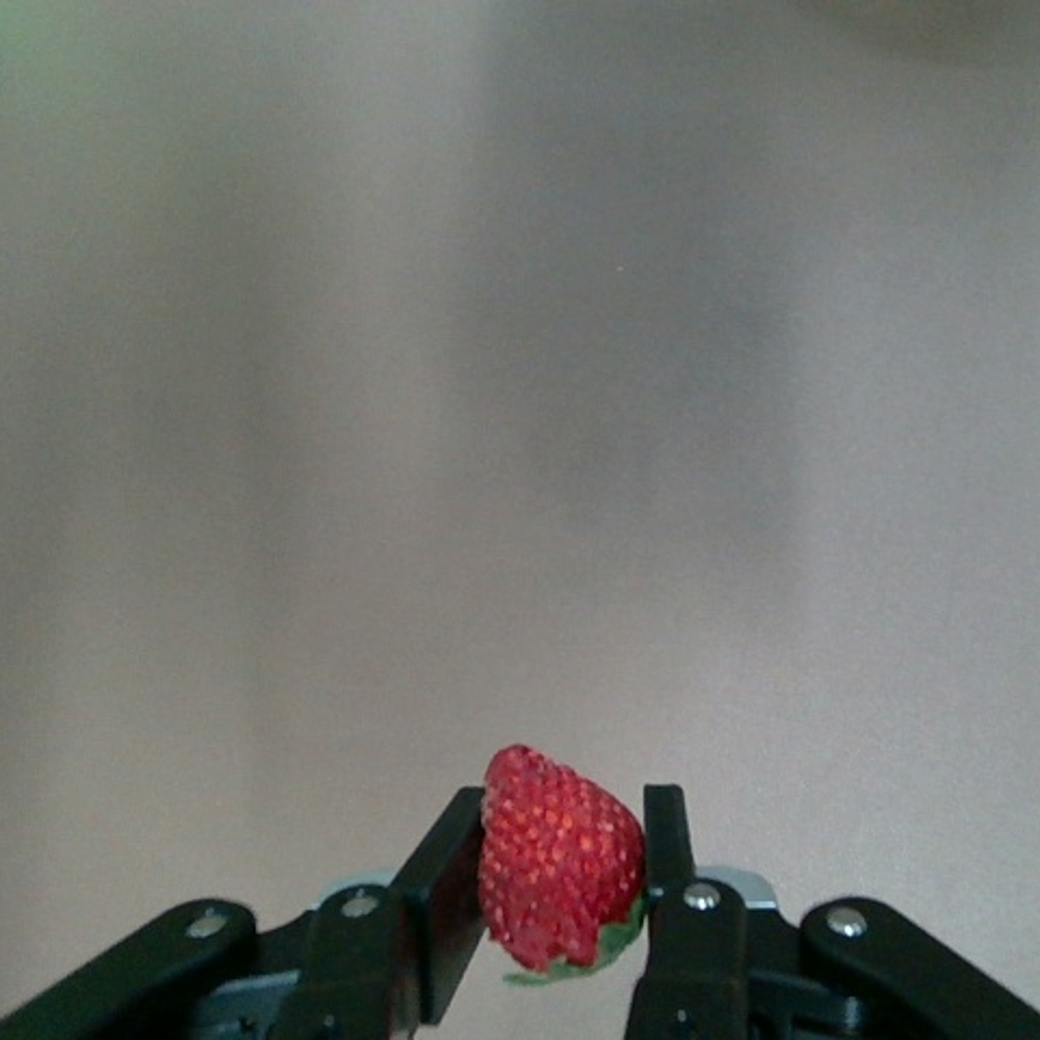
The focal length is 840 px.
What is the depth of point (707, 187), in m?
0.296
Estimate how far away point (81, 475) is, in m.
0.321
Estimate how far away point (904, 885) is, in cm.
26.0
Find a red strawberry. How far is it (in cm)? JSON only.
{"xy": [564, 846], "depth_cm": 12.6}
